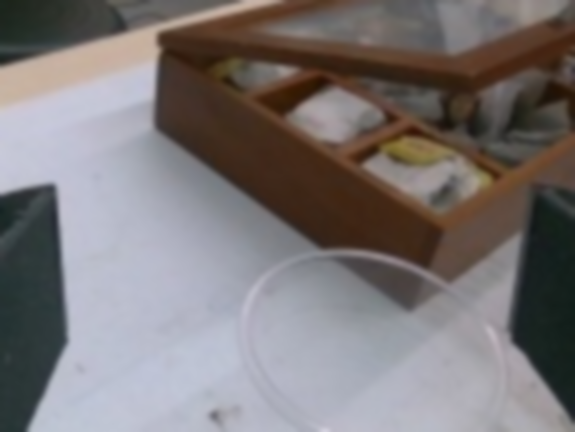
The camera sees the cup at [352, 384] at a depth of 22.2cm.
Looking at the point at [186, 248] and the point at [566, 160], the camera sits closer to the point at [186, 248].
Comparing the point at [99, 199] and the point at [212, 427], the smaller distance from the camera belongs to the point at [212, 427].
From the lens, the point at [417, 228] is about 31.2cm away.
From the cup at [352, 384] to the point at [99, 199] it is 19.3cm.
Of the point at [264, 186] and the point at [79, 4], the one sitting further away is the point at [79, 4].
